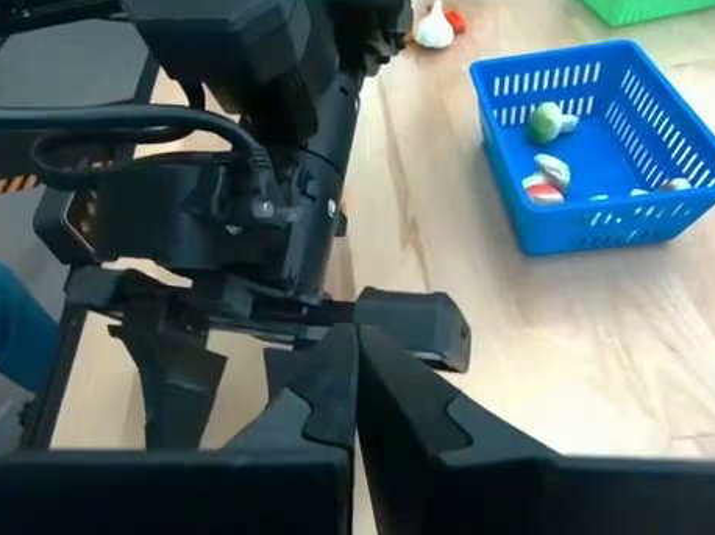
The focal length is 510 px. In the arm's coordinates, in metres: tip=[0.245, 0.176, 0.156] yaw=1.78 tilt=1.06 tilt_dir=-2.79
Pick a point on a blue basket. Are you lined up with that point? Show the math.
Blue basket: pixel (640, 144)
Where the gripper would land if lowered vertically: (421, 521)
Gap right in the image ≈ 0.173 m
Gap up in the image ≈ 0.220 m
Image right, in the arm's axes = (cos(yaw), sin(yaw)) = (cos(1.78), sin(1.78)) = (-0.208, 0.978)
Image up, in the arm's axes = (-sin(yaw), cos(yaw)) = (-0.978, -0.208)
Move = gap right · image right + gap up · image up = 0.173 · (-0.208, 0.978) + 0.220 · (-0.978, -0.208) = (-0.251, 0.123) m
New position = tip + move = (0.245, 0.176) + (-0.251, 0.123) = (-0.006, 0.299) m
Distance to move = √((-0.251)² + 0.123²) = 0.280 m
Lined up (within 0.02 m)? 0.280 ≥ 0.02, so no
